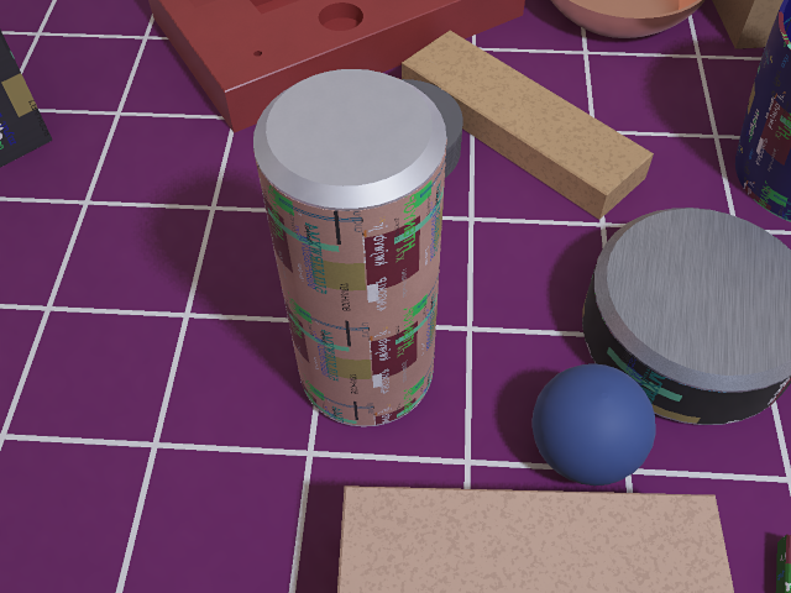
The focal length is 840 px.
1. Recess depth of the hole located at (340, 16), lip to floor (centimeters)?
Approximately 1 centimeter
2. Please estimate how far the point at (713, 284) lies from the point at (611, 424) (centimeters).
Approximately 8 centimeters
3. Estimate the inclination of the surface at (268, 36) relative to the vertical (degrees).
Approximately 90°
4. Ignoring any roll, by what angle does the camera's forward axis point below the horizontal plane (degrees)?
Approximately 55°
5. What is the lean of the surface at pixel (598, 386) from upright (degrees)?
Approximately 78°
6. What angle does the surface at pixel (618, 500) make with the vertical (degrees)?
Approximately 88°
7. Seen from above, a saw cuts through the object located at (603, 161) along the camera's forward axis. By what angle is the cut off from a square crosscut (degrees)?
Approximately 45°
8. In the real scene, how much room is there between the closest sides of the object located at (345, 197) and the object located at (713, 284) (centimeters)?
Approximately 6 centimeters
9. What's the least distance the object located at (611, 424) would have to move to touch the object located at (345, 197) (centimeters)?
Approximately 4 centimeters
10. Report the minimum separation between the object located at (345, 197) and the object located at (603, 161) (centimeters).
Approximately 10 centimeters
